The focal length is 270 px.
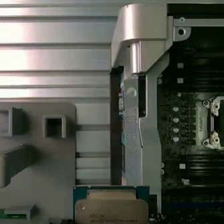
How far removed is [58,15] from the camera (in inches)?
15.20

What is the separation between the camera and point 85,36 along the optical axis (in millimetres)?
388

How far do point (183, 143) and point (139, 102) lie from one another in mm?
166

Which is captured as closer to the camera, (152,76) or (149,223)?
(149,223)

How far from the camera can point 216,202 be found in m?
0.374

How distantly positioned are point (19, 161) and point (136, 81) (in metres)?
0.173

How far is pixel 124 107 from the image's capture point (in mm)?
334

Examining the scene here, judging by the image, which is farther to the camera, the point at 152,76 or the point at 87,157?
the point at 87,157

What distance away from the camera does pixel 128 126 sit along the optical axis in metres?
0.304

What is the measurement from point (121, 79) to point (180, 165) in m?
0.138

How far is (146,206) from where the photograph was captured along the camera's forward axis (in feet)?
0.499

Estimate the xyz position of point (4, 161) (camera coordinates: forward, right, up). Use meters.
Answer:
(0.235, -0.099, -0.045)

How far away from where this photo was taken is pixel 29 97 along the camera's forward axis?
0.380 metres

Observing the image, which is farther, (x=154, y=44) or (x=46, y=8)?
(x=46, y=8)

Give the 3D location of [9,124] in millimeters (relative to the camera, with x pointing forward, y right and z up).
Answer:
(333, -132, -16)

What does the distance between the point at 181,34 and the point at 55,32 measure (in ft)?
0.707

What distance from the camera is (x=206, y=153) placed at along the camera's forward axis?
0.376 m

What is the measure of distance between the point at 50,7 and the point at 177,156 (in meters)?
0.280

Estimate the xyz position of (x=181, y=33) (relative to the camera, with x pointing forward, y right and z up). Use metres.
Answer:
(0.229, 0.058, 0.065)

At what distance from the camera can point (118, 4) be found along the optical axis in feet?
1.288

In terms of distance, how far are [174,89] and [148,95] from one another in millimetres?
151

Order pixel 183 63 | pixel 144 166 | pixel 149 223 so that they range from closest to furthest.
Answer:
pixel 149 223
pixel 144 166
pixel 183 63

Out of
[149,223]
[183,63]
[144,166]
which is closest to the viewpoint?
[149,223]
